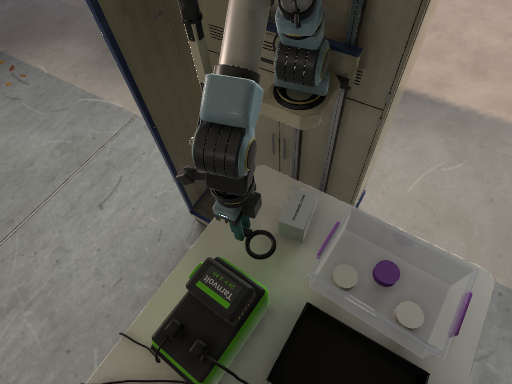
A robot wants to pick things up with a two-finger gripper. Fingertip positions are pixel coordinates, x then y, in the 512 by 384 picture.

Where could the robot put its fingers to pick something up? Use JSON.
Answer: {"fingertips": [[329, 270], [359, 287]]}

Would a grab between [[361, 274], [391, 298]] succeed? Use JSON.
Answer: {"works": false, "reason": "slips"}

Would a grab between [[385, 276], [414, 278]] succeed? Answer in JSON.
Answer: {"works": false, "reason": "finger_hits_object"}

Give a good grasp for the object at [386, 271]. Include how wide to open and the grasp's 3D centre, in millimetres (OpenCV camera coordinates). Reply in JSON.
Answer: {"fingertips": [[370, 263], [399, 287]], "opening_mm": 73, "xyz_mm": [280, 180, 712]}

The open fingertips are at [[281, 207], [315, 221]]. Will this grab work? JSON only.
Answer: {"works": true}

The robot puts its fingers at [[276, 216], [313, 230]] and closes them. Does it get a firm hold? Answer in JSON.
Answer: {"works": true}

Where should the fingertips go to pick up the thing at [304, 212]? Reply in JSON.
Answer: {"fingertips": [[282, 208], [315, 220]]}

